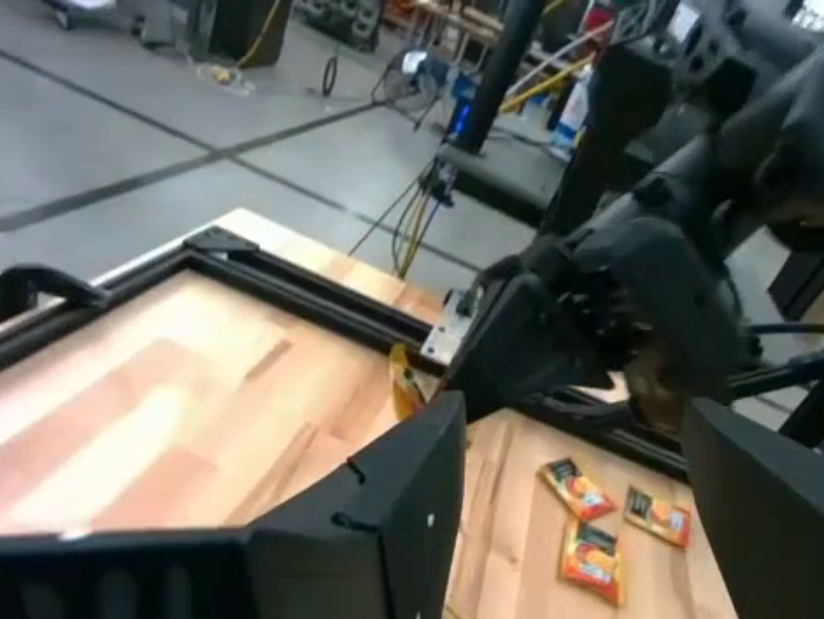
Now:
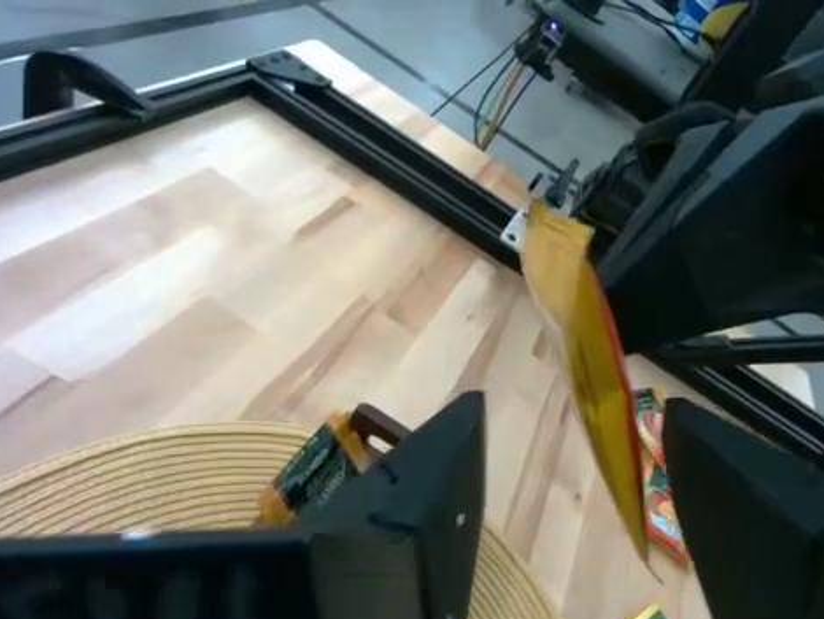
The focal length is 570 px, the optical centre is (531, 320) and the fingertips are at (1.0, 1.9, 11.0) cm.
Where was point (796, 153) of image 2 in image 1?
[524, 303]
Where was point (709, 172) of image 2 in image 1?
[489, 315]
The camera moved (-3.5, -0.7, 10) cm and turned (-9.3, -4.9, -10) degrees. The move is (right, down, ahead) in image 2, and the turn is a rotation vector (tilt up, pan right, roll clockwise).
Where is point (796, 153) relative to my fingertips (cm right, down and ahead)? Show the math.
In image 1: (524, 303)
Lens distortion: small
Corrected for the turn = (524, 303) rotated by (9.3, 4.9, 10) degrees = (584, 213)
Parallax in x = 584 - 796 = -212 px
Pixels from centre = 584 - 531 = 53 px
Depth = (focal length * move right - pixels from centre * move ahead) / parallax = (570 * (-3.5) - 53 * 10) / (-212) = (-1995 - 530) / (-212) = -2525 / (-212) = 11.9 cm
Right of the camera = (x - centre x) * depth / focal length = (796 - 531) * 11.9 / 570 = 5.5 cm
Down from the camera = (y - centre y) * depth / focal length = (153 - 320) * 11.9 / 570 = -3.5 cm
Offset = (right, down, depth) - fingertips = (5.5, -3.5, 11.9) - (1.0, 1.9, 11.0) = (4.5, -5.4, 0.9) cm
Would the fingertips close on that exact spot? no
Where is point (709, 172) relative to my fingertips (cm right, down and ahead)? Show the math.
In image 1: (489, 315)
Lens distortion: small
Corrected for the turn = (489, 315) rotated by (9.3, 4.9, 10) degrees = (547, 219)
Parallax in x = 547 - 709 = -162 px
Pixels from centre = 547 - 531 = 16 px
Depth = (focal length * move right - pixels from centre * move ahead) / parallax = (570 * (-3.5) - 16 * 10) / (-162) = (-1995 - 160) / (-162) = -2155 / (-162) = 13.3 cm
Right of the camera = (x - centre x) * depth / focal length = (709 - 531) * 13.3 / 570 = 4.2 cm
Down from the camera = (y - centre y) * depth / focal length = (172 - 320) * 13.3 / 570 = -3.5 cm
Offset = (right, down, depth) - fingertips = (4.2, -3.5, 13.3) - (1.0, 1.9, 11.0) = (3.2, -5.4, 2.3) cm
Would the fingertips close on that exact spot? no
